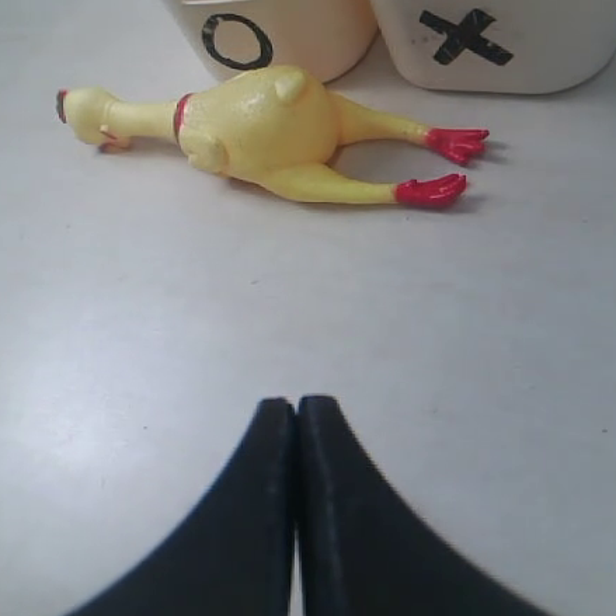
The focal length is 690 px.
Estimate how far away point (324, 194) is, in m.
0.463
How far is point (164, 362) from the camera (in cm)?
45.1
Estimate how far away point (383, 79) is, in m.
0.540
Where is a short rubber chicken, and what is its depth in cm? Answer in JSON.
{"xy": [268, 126], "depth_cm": 45.8}
